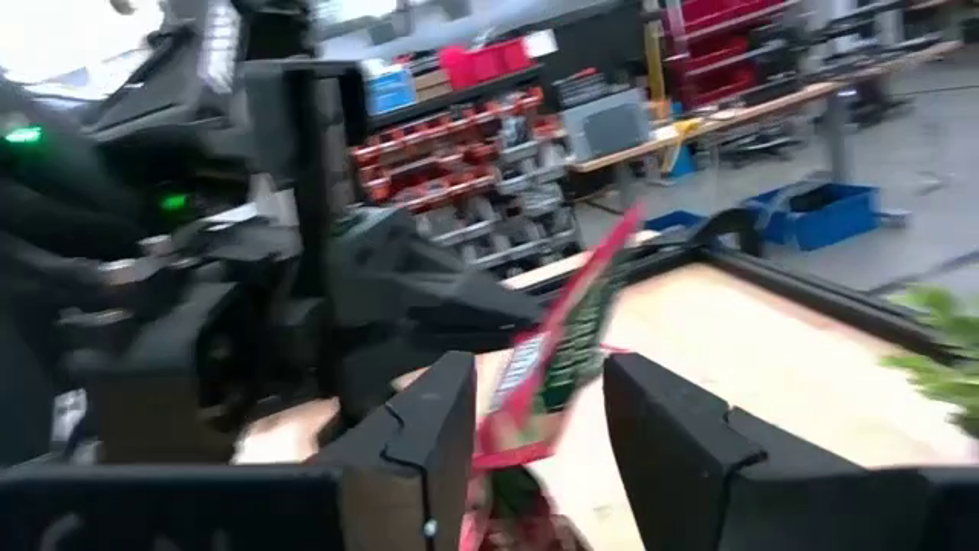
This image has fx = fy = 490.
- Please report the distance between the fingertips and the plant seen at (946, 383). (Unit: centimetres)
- Approximately 18 cm.
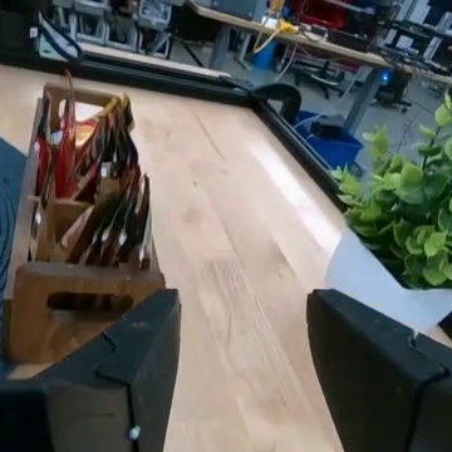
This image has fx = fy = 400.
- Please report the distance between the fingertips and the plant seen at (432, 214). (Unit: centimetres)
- Approximately 18 cm.
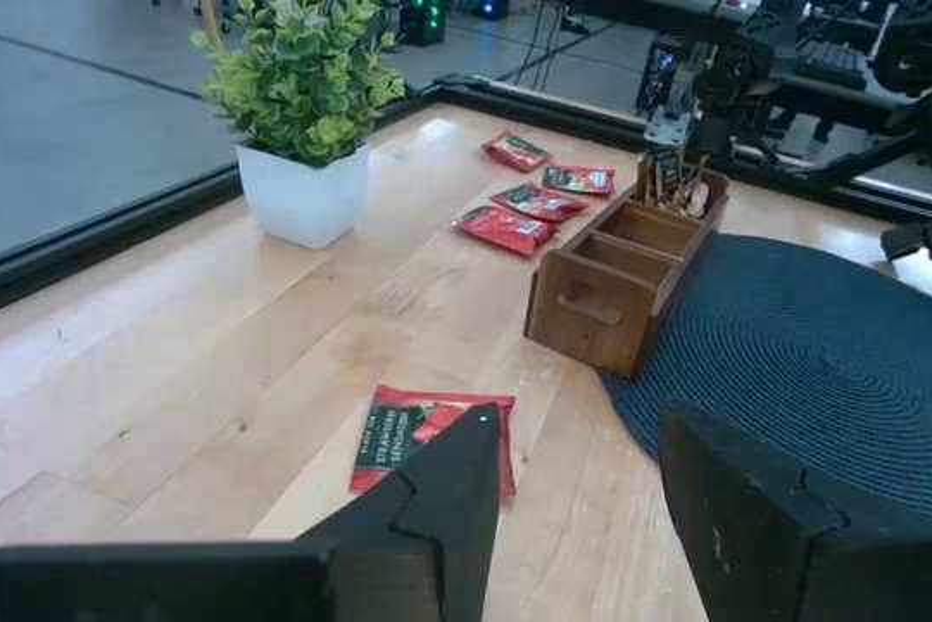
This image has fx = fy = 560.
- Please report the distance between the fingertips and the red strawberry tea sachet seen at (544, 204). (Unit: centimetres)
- Approximately 43 cm.
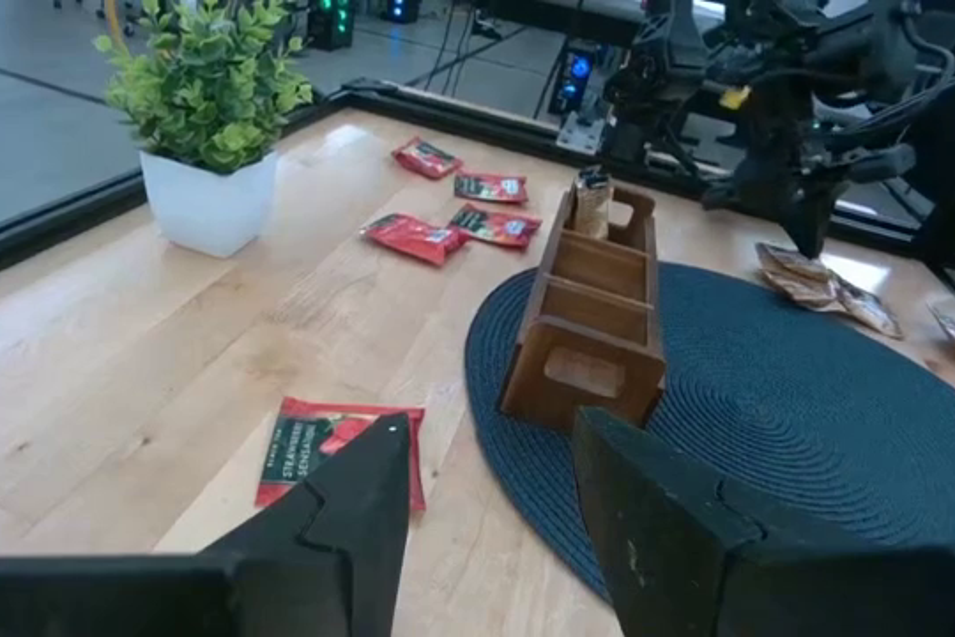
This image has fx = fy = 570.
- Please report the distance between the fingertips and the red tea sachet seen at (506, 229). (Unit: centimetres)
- Approximately 43 cm.
